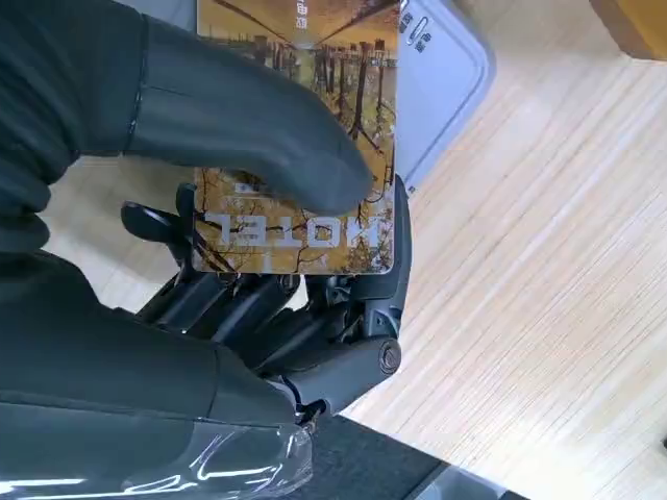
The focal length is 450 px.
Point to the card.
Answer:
(285, 231)

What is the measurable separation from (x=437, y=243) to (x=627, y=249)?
108mm

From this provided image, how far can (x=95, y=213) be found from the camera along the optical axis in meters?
0.18

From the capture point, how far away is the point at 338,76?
11.2cm

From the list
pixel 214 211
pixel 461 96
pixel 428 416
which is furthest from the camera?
pixel 428 416

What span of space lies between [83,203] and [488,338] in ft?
0.63

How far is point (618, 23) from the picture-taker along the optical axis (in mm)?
168

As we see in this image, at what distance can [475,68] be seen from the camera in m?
0.17

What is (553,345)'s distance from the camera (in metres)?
0.24

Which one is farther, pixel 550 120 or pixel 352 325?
pixel 550 120

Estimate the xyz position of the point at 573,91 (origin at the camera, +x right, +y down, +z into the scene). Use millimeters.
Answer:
(102, -67, 185)

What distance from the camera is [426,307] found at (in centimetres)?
21.2

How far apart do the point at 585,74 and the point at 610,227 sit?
7.7 centimetres

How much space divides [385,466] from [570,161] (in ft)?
4.51

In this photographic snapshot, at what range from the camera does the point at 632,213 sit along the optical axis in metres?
0.21

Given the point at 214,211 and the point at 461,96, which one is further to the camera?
the point at 461,96

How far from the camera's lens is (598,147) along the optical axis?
196 mm

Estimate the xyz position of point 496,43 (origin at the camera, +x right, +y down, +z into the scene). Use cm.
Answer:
(6.4, -8.1, 17.3)
